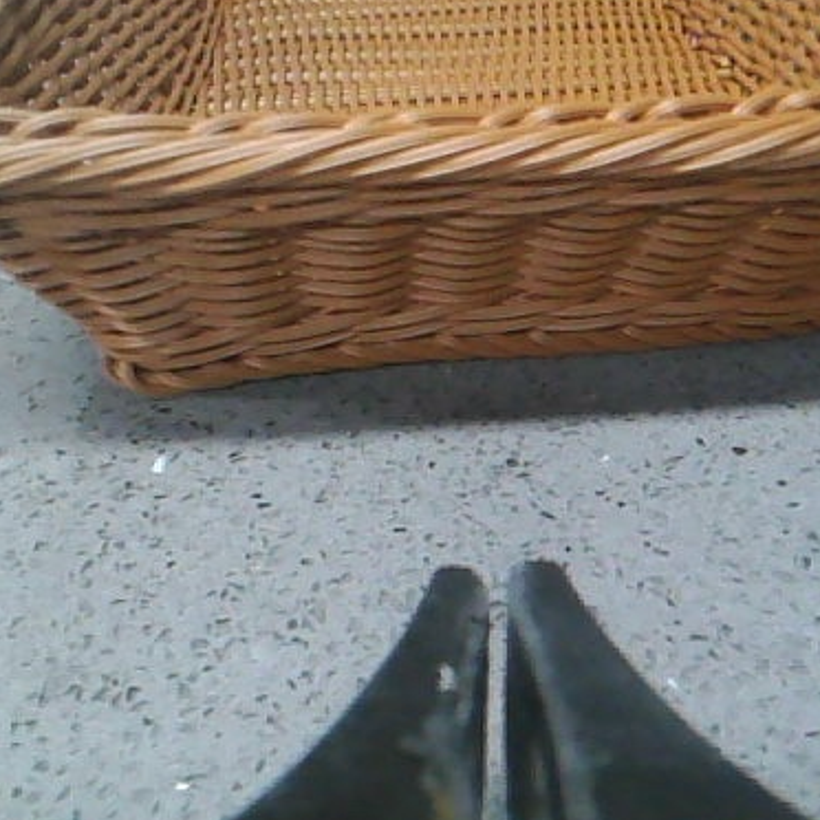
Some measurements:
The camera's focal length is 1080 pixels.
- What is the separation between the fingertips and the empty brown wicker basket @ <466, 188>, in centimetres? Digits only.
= 9.7
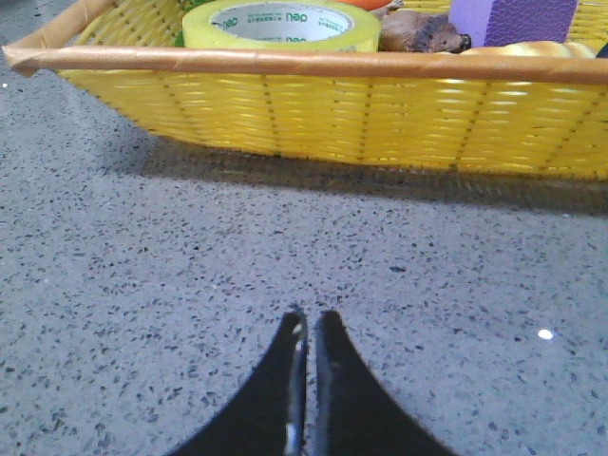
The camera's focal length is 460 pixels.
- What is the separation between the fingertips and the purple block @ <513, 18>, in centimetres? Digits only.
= 28.3
